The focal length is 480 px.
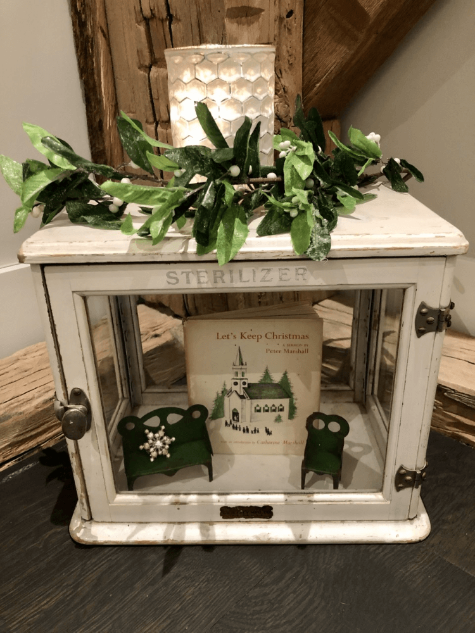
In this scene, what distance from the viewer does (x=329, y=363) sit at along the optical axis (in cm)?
89

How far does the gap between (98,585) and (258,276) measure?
1.63 ft

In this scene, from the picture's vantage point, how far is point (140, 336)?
0.90 meters

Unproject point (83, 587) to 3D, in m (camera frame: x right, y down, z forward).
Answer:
(-0.22, 0.39, 0.69)

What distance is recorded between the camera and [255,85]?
673 millimetres

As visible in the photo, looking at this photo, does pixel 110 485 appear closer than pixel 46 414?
Yes

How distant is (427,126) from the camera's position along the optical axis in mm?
984

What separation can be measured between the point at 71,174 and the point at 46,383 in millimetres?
471

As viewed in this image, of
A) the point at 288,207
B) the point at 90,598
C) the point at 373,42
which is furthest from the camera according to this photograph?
the point at 373,42

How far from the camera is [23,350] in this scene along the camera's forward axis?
1.02m

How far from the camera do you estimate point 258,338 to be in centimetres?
76

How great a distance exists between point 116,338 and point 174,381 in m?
0.15

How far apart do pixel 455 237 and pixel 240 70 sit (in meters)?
0.36

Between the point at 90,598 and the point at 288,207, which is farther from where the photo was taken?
the point at 90,598

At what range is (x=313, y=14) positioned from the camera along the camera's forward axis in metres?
0.84

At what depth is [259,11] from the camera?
2.70 feet

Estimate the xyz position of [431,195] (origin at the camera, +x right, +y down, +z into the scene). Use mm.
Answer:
(412, -257, 1024)

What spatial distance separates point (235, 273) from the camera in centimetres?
58

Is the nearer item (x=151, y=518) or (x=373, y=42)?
(x=151, y=518)

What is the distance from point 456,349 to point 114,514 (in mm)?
720

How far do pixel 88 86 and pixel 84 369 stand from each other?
608 mm

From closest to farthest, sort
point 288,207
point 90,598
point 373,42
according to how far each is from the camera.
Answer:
point 288,207 < point 90,598 < point 373,42

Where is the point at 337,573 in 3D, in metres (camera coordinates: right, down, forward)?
(0.14, 0.37, 0.69)
